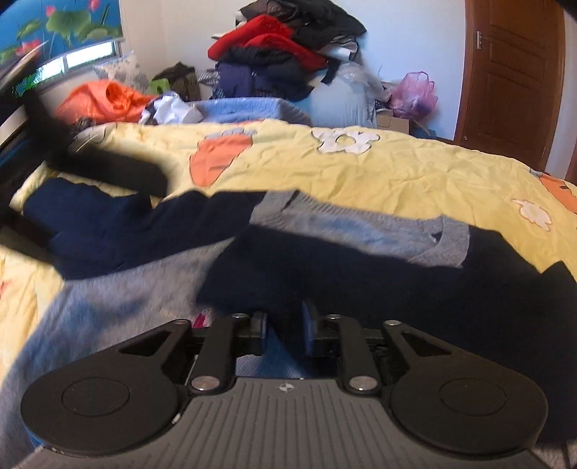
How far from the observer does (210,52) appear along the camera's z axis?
1.360 meters

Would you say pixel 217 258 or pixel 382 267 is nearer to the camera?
pixel 382 267

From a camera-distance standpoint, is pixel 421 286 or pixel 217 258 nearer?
pixel 421 286

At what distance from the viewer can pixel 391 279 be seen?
171 millimetres

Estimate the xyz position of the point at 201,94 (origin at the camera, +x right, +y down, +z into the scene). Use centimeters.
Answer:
(-79.2, -139.1, 216.5)

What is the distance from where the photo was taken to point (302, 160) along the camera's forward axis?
32.5 centimetres

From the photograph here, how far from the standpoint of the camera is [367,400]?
5.1 centimetres

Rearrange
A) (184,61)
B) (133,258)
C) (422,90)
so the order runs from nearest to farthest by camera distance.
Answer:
(133,258) → (422,90) → (184,61)

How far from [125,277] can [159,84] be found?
2.210m

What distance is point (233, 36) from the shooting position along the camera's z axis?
1163mm

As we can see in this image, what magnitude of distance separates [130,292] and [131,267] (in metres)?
0.028

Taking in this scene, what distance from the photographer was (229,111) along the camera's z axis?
24.55 inches

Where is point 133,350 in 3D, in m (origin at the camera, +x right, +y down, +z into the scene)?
(-0.047, 0.033, 0.069)

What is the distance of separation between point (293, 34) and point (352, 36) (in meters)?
0.512

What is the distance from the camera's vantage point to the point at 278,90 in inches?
50.01

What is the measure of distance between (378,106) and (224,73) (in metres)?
0.946

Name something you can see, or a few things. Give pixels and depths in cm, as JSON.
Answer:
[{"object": "small grey sweater", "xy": [119, 299], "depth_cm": 17.9}, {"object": "yellow quilt", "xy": [414, 170], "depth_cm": 29.2}]

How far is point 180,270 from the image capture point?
0.201 metres
